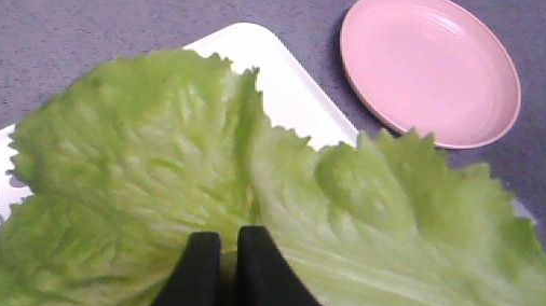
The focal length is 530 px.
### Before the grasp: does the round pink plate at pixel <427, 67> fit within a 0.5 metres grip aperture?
yes

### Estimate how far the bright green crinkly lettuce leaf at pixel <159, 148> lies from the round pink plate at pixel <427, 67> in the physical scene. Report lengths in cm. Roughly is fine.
49 centimetres

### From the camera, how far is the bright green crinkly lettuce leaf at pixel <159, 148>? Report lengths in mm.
133 millimetres

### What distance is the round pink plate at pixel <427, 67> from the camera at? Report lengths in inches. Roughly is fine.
22 inches

